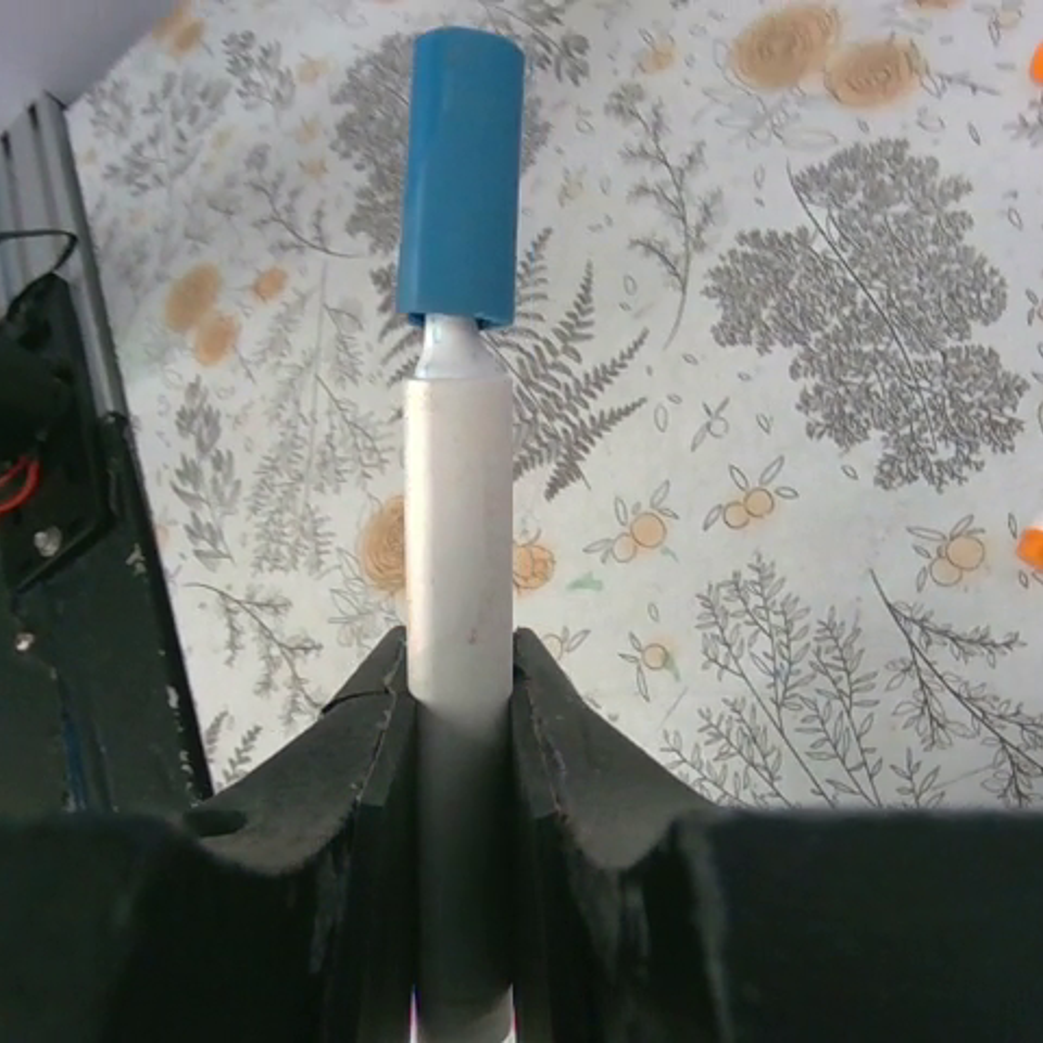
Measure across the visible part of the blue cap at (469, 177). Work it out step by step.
Actual size ≈ 1.2 cm
Edge pixels: (404, 175), (517, 179)
Size in pixels = √((517 - 404)² + (179 - 175)²) = 113 px
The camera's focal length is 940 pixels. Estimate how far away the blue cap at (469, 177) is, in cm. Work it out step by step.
Distance = focal length × actual size / size in pixels = 940 × 1.2 / 113 = 10.0 cm
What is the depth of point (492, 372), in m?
0.104
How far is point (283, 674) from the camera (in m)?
0.369
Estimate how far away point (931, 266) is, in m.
0.295
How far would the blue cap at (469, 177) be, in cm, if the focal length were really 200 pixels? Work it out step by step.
Distance = focal length × actual size / size in pixels = 200 × 1.2 / 113 = 2.1 cm
